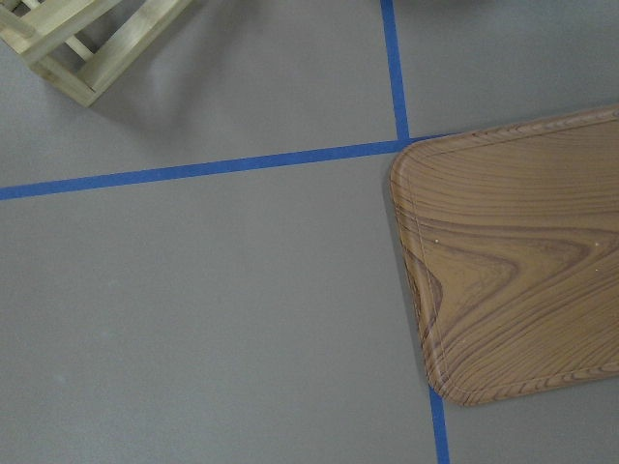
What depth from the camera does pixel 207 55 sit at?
373 millimetres

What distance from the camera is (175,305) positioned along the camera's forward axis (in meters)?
0.37

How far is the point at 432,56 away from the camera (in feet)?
1.23

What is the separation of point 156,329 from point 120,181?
126 millimetres

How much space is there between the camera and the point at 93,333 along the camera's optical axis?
37.0cm

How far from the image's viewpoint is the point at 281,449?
1.213 feet

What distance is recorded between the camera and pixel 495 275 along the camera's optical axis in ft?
1.18

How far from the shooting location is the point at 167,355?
0.37 meters

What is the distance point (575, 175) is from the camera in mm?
362

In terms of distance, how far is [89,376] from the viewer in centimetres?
37.0

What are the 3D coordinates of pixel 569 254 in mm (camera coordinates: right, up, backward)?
(209, -16, -362)

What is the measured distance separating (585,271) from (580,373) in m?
0.08

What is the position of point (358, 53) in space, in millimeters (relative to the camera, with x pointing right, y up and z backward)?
(40, 151, -374)

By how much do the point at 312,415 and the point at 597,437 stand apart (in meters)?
0.24

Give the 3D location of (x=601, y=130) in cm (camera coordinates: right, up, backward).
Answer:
(23.5, 8.5, -36.3)

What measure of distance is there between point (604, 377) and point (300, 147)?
0.31 m

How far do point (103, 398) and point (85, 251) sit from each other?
12.2 centimetres

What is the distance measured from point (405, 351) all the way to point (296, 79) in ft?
0.80
